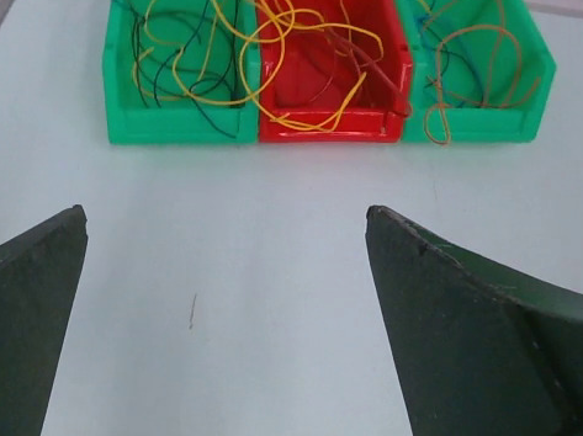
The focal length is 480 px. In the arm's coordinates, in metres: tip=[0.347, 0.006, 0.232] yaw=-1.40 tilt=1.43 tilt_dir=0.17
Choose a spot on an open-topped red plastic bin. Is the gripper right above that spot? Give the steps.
Open-topped red plastic bin: pixel (312, 85)
Going straight down, the gripper lands at: (211, 351)
Error right in the image ≈ 0.092 m
Error up in the image ≈ 0.238 m
Image right, in the arm's axes = (cos(yaw), sin(yaw)) = (cos(-1.40), sin(-1.40)) = (0.170, -0.985)
Image up, in the arm's axes = (-sin(yaw), cos(yaw)) = (0.985, 0.170)
Move = error right · image right + error up · image up = 0.092 · (0.170, -0.985) + 0.238 · (0.985, 0.170) = (0.250, -0.050) m
Target = tip + move = (0.347, 0.006) + (0.250, -0.050) = (0.597, -0.044) m
Length of the move = √(0.250² + (-0.050)²) = 0.255 m
Lined up (within 0.02 m)? 0.255 ≥ 0.02, so no
